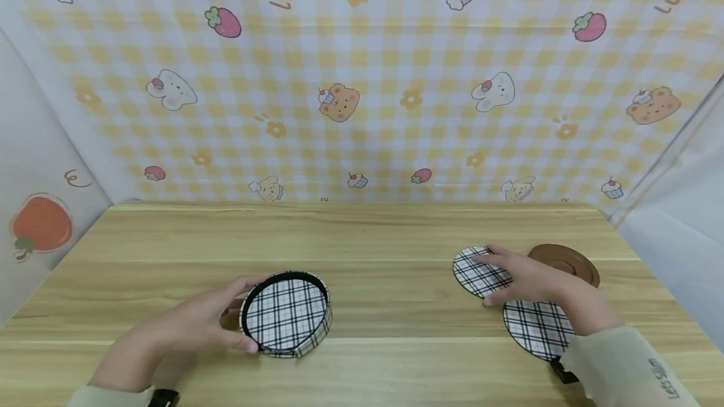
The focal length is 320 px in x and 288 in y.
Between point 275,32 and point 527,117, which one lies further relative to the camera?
point 527,117

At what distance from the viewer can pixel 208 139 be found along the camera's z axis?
550 millimetres

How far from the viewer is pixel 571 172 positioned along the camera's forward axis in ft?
2.002

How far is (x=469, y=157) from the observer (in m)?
0.590

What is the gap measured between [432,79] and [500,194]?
314mm

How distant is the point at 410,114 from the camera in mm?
524

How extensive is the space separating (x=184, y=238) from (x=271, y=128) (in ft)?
0.882

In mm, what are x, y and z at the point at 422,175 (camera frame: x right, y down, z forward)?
(118, -61, 611)

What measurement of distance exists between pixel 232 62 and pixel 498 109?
0.428 metres

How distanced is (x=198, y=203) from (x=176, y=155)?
4.90 inches

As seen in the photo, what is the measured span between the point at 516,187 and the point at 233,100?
1.834 feet

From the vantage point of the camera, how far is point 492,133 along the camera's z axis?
55.7 cm

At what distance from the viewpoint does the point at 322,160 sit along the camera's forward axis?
1.916ft

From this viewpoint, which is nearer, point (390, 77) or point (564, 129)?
point (390, 77)

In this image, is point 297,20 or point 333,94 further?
point 333,94

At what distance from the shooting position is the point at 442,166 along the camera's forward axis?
600 mm

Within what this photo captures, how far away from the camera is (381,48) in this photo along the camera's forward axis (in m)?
0.446

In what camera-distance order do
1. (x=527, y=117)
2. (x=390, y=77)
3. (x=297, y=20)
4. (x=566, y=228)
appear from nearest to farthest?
(x=297, y=20) < (x=390, y=77) < (x=527, y=117) < (x=566, y=228)

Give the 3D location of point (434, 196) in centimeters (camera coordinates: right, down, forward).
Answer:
(15.0, -1.6, 64.9)

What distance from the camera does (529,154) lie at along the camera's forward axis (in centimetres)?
58.8

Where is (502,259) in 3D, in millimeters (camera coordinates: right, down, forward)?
(215, 94, 486)

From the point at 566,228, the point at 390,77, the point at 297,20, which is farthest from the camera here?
the point at 566,228

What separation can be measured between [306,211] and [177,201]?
10.62 inches
